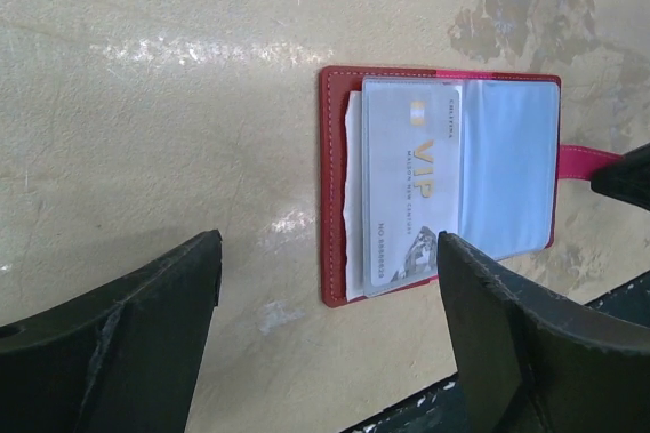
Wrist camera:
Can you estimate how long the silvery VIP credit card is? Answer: 93 mm.
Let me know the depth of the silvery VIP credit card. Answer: 197 mm.
